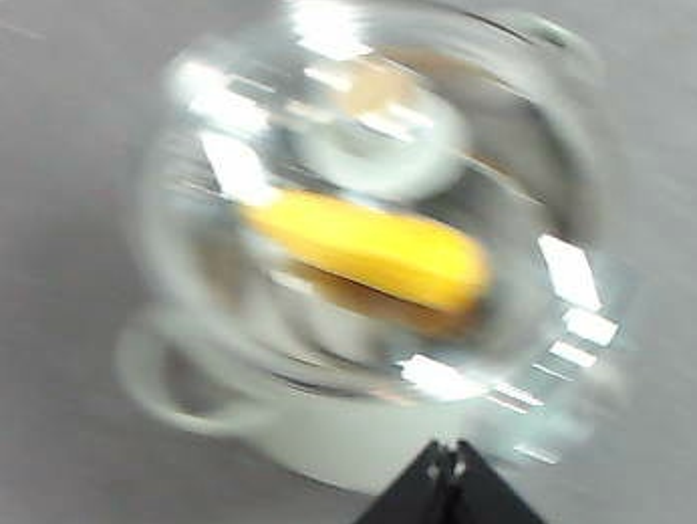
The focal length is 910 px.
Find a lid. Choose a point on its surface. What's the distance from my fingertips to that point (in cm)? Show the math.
Where the fingertips would meet: at (447, 472), depth: about 13.3 cm
Lid: at (373, 184), depth: about 42.5 cm
Ahead = object depth - fingertip depth = 42.5 - 13.3 = 29.2 cm
Right of the fingertips: about -3.4 cm
Down from the fingertips: about -7.5 cm
Distance = sqrt(ahead^2 + right^2 + down^2) = sqrt(29.2^2 + (-3.4)^2 + (-7.5)^2) = 30.3 cm
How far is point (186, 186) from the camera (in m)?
0.463
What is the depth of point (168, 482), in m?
0.521
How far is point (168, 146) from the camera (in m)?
0.466
